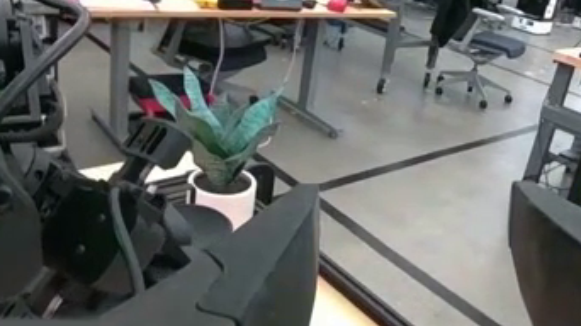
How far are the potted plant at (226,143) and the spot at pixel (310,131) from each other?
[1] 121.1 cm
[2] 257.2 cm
2
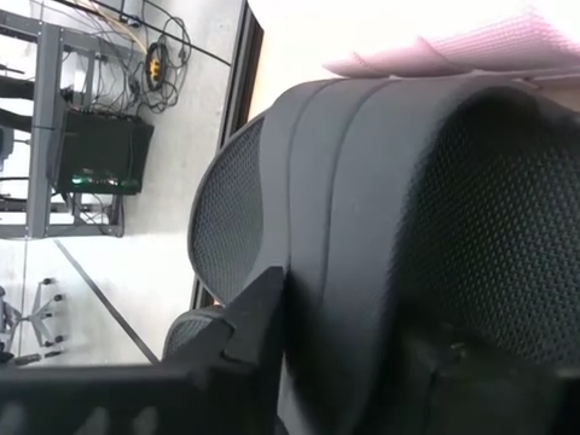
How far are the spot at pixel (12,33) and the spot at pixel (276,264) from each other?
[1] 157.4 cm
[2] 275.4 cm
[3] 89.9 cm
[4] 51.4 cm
2
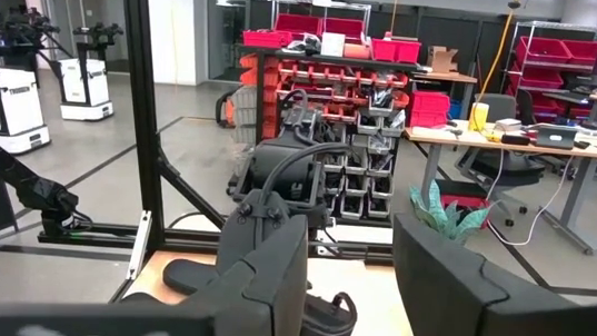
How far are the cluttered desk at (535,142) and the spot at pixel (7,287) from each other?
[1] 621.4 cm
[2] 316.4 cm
2
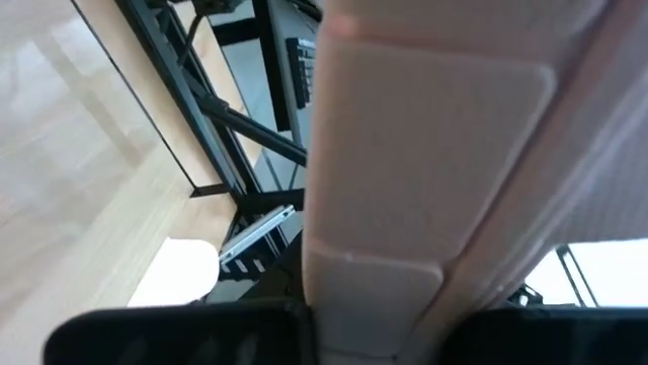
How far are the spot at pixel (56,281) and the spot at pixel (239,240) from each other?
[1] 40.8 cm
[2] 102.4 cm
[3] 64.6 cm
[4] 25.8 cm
1
